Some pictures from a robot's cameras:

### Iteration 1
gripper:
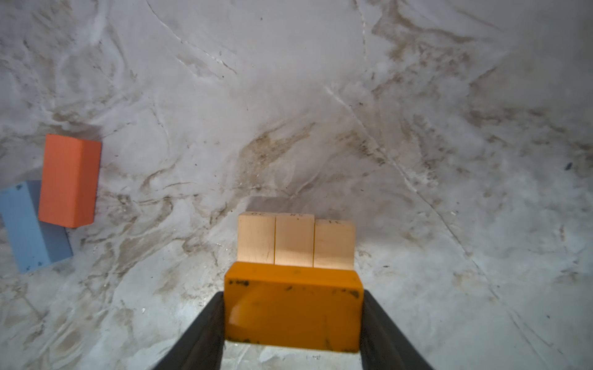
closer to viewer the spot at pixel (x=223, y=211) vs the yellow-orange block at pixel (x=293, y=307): the yellow-orange block at pixel (x=293, y=307)

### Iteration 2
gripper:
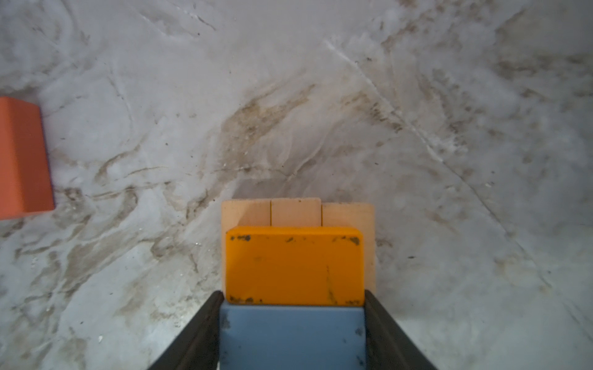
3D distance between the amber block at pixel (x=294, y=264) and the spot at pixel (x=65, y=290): 14.3 cm
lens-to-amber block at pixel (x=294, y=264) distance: 8.5 cm
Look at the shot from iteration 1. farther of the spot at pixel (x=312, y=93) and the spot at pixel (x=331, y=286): the spot at pixel (x=312, y=93)

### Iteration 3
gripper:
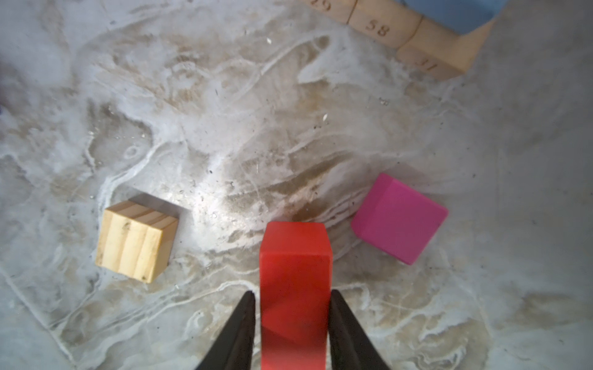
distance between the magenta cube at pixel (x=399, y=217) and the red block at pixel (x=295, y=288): 5.3 cm

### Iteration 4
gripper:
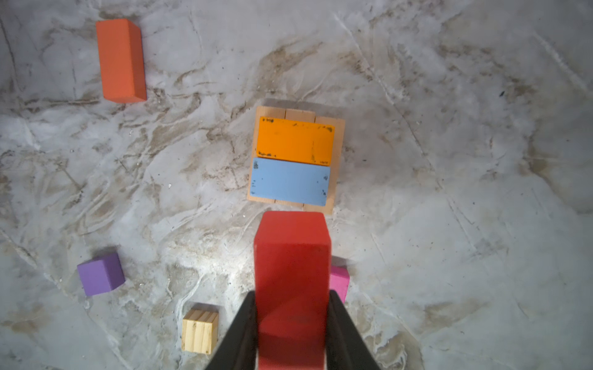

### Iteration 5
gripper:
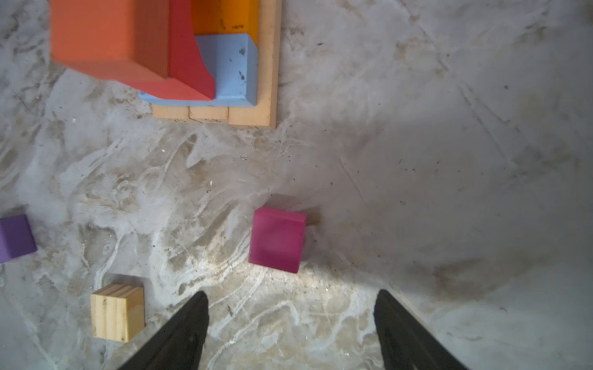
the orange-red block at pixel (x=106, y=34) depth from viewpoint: 5.8 cm
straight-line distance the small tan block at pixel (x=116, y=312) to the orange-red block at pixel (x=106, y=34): 16.1 cm
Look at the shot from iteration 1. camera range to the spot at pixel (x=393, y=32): 13.3 cm
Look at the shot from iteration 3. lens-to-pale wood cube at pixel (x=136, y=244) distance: 10.1 cm
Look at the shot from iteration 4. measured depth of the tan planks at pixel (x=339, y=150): 17.1 cm
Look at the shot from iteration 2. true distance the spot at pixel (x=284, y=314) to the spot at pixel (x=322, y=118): 9.0 cm
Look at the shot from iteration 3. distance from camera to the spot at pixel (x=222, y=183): 10.8 cm
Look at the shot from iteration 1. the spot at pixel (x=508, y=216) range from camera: 13.0 cm
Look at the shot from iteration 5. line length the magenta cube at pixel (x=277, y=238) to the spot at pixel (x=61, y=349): 21.4 cm
